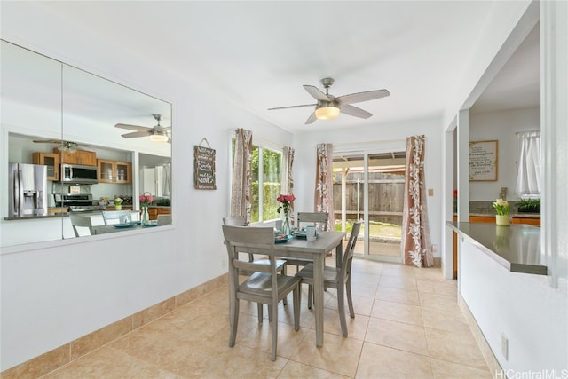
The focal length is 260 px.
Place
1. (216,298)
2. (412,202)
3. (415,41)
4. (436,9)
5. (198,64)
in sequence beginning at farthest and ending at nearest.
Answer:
(412,202) > (216,298) > (198,64) > (415,41) > (436,9)

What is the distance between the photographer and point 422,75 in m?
2.75

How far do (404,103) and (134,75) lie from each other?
3.25 meters

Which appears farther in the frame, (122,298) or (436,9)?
(122,298)

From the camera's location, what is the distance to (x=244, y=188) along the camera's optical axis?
3680mm

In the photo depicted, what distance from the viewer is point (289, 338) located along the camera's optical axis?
2176 mm

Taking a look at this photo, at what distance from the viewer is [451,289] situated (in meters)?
3.25

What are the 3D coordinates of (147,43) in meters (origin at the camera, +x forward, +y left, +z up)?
(2.17, 1.13, 1.21)

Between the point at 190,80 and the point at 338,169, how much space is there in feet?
10.7

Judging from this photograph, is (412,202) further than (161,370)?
Yes

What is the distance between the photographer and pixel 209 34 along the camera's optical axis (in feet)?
6.68

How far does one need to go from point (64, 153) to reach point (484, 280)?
3.30m

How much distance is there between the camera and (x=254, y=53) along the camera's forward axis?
2.31 metres

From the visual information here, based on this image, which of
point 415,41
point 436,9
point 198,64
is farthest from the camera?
point 198,64

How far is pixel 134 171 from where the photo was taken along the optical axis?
2.45 m

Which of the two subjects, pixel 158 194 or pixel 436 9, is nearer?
pixel 436 9

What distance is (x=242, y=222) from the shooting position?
3053mm

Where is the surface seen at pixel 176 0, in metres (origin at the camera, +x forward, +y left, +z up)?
(1.68, 0.69, 1.21)

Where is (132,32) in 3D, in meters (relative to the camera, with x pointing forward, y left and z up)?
(2.03, 1.17, 1.21)

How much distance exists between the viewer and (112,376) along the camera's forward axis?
1.76m

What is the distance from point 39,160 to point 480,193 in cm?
514

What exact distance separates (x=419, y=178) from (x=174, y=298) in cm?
394

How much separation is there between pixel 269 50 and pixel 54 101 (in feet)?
5.42
